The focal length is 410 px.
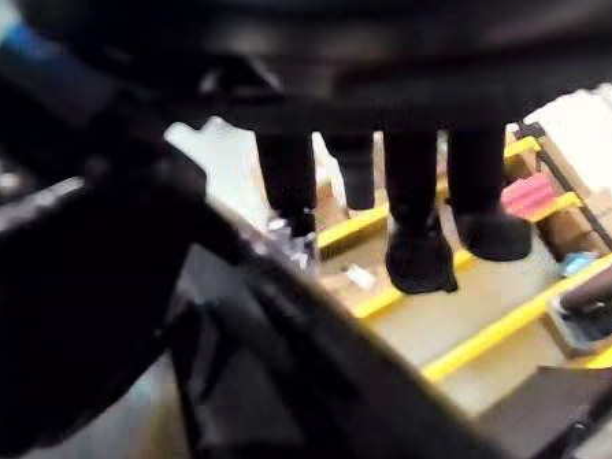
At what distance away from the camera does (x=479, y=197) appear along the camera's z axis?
0.118 m

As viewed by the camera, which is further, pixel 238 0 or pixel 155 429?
pixel 155 429

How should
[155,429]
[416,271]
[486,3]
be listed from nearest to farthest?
[486,3] < [155,429] < [416,271]

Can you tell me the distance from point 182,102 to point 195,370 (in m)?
0.042

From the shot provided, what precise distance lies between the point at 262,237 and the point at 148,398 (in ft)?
0.107

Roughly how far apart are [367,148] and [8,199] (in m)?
0.085

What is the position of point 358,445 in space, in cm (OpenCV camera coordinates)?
(0.6, 2.5, 4.9)

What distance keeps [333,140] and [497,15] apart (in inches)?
2.45

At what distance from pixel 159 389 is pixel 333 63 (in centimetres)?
5.9

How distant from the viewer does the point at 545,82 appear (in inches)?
2.24

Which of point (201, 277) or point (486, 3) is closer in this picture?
point (486, 3)

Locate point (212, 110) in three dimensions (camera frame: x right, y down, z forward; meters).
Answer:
(-0.013, -0.017, 0.061)

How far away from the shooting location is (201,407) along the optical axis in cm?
6.5

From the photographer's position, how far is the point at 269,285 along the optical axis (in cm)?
6.3

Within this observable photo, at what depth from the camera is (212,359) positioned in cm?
6.8

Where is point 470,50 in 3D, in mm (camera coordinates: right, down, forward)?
(21, -23, 52)

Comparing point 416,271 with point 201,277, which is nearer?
point 201,277

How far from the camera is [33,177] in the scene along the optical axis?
1.85 inches

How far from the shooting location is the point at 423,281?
122 mm

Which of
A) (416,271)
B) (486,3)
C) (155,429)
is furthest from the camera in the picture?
(416,271)

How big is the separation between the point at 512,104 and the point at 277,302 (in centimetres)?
4.7

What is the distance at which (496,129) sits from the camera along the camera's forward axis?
0.106 metres

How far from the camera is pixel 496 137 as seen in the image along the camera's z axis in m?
0.108
